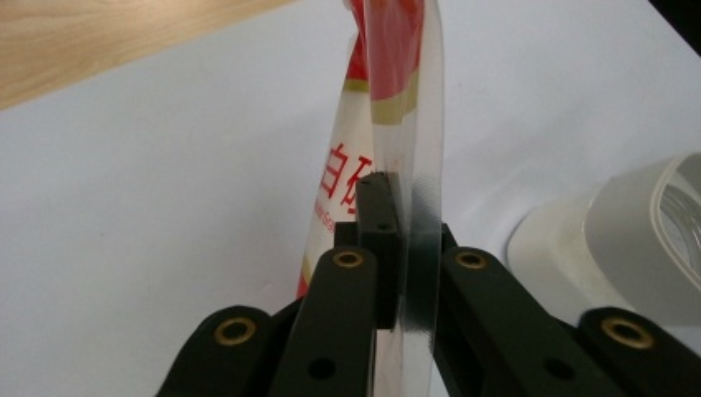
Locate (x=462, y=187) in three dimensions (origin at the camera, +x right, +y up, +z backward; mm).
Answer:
(80, 8, -259)

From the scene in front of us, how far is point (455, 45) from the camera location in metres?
0.301

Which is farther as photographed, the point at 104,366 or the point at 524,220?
the point at 524,220

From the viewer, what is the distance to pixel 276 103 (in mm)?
241

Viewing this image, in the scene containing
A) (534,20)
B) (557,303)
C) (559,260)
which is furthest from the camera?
(534,20)

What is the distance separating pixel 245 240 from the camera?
208mm

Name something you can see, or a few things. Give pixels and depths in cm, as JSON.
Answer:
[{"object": "jar", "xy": [629, 240], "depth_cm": 16.7}]

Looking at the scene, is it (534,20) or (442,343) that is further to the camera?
(534,20)

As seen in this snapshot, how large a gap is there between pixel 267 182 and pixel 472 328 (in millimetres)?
179

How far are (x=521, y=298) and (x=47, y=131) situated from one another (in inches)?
9.70

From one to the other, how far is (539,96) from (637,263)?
7.35 inches

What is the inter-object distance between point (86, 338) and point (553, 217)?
0.267 m

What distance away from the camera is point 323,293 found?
66mm

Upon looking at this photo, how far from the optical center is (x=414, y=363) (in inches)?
2.81

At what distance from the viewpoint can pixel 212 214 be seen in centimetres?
20.7

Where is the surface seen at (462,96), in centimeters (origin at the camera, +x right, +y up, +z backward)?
(8.9, 8.1, -28.6)

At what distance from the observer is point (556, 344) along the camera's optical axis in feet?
0.175

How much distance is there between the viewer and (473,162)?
269 mm
